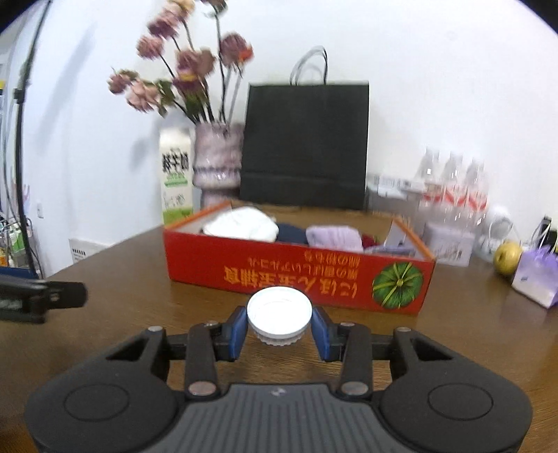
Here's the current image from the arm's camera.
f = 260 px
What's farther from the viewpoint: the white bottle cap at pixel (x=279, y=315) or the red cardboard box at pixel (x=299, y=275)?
red cardboard box

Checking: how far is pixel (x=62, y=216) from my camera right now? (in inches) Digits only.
37.1

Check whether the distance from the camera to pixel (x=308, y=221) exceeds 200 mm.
yep

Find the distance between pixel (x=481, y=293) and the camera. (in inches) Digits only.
12.5

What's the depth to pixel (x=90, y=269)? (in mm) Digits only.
347

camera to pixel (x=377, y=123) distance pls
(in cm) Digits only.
51.6

